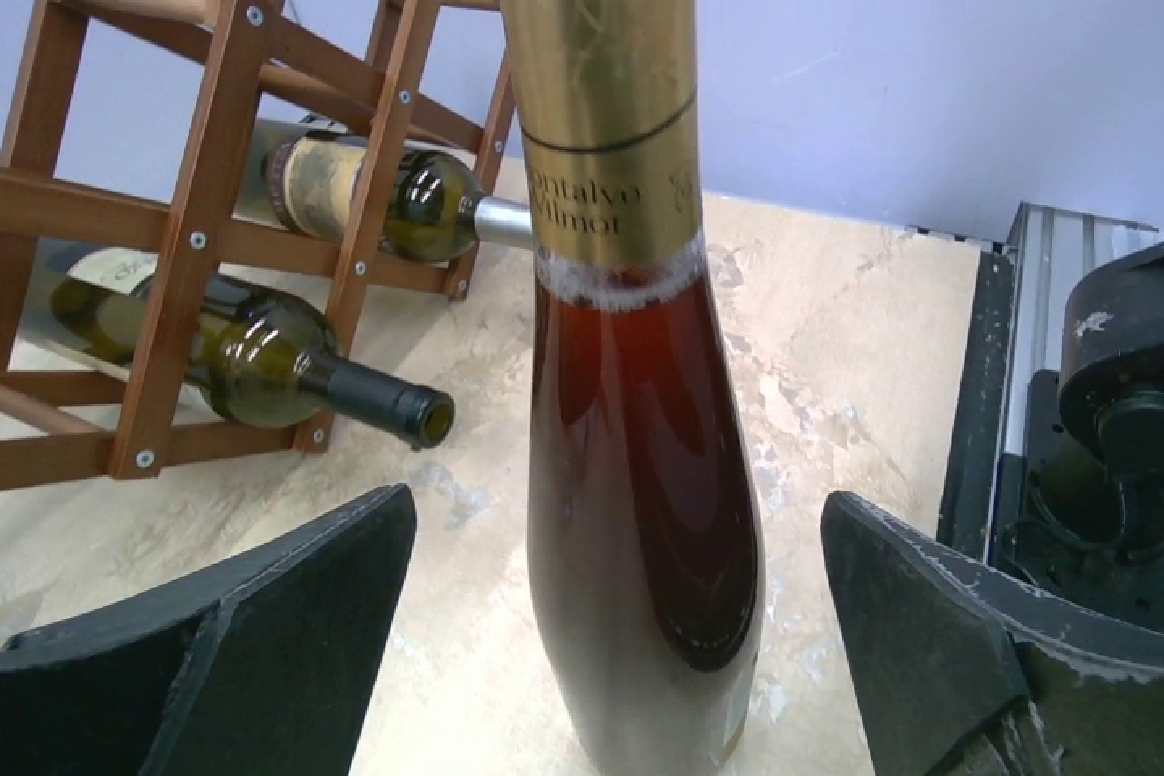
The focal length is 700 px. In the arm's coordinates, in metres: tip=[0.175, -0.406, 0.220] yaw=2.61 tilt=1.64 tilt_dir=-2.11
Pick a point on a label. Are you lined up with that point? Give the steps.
Label: pixel (615, 206)
Where the gripper would land if lowered vertically: (622, 539)
Offset right in the image ~ 0.007 m
Offset up in the image ~ 0.009 m
Image right, in the arm's axes = (cos(yaw), sin(yaw)) = (cos(2.61), sin(2.61)) = (-0.862, 0.507)
Image up, in the arm's axes = (-sin(yaw), cos(yaw)) = (-0.507, -0.862)
Move = offset right * image right + offset up * image up = 0.007 * (-0.862, 0.507) + 0.009 * (-0.507, -0.862) = (-0.011, -0.004) m
Target = tip + move = (0.175, -0.406) + (-0.011, -0.004) = (0.164, -0.410) m
Distance to move = sqrt((-0.011)**2 + (-0.004)**2) = 0.012 m
Lined up (within 0.02 m)? 0.012 < 0.02, so yes
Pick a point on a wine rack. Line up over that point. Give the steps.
Wine rack: pixel (262, 57)
Where the gripper would land if lowered vertically: (622, 539)
Offset right in the image ~ -0.173 m
Offset up in the image ~ 0.250 m
Image right, in the arm's axes = (cos(yaw), sin(yaw)) = (cos(2.61), sin(2.61)) = (-0.862, 0.507)
Image up, in the arm's axes = (-sin(yaw), cos(yaw)) = (-0.507, -0.862)
Move = offset right * image right + offset up * image up = -0.173 * (-0.862, 0.507) + 0.250 * (-0.507, -0.862) = (0.022, -0.303) m
Target = tip + move = (0.175, -0.406) + (0.022, -0.303) = (0.197, -0.709) m
Distance to move = sqrt(0.022**2 + (-0.303)**2) = 0.304 m
Already lined up (within 0.02 m)? 0.304 >= 0.02, so no
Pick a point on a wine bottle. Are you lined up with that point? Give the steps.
Wine bottle: pixel (301, 170)
Where the gripper would land if lowered vertically: (622, 539)
Offset right in the image ~ -0.228 m
Offset up in the image ~ 0.338 m
Image right, in the arm's axes = (cos(yaw), sin(yaw)) = (cos(2.61), sin(2.61)) = (-0.862, 0.507)
Image up, in the arm's axes = (-sin(yaw), cos(yaw)) = (-0.507, -0.862)
Move = offset right * image right + offset up * image up = -0.228 * (-0.862, 0.507) + 0.338 * (-0.507, -0.862) = (0.025, -0.407) m
Target = tip + move = (0.175, -0.406) + (0.025, -0.407) = (0.200, -0.813) m
Distance to move = sqrt(0.025**2 + (-0.407)**2) = 0.408 m
Lined up (within 0.02 m)? 0.408 >= 0.02, so no
